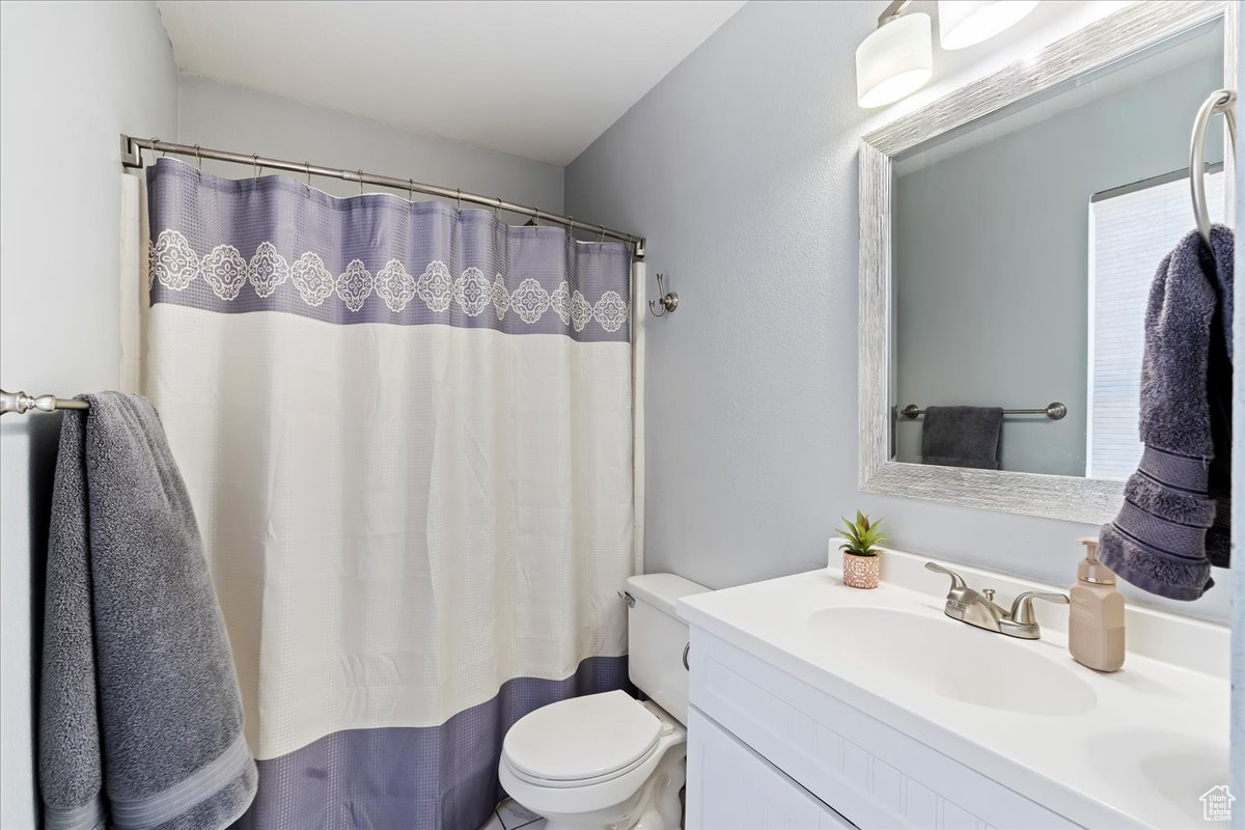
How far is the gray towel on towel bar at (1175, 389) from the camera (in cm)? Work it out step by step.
Edges: (1189, 231), (1180, 601)
True size ≈ 36.4 cm
Size in pixels = √((1189 - 1180)² + (601 - 231)²) = 370 px
Focal length ≈ 560 px
Depth = focal length × true size / size in pixels = 560 × 36.4 / 370 = 55.1 cm
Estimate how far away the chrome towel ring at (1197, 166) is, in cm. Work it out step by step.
Edges: (1220, 90), (1208, 246)
True size ≈ 15.2 cm
Size in pixels = √((1220 - 1208)² + (246 - 90)²) = 156 px
Depth = focal length × true size / size in pixels = 560 × 15.2 / 156 = 54.6 cm
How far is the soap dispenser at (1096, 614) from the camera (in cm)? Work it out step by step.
Edges: (1095, 539), (1095, 671)
True size ≈ 18.5 cm
Size in pixels = 671 - 539 = 132 px
Depth = focal length × true size / size in pixels = 560 × 18.5 / 132 = 78.5 cm
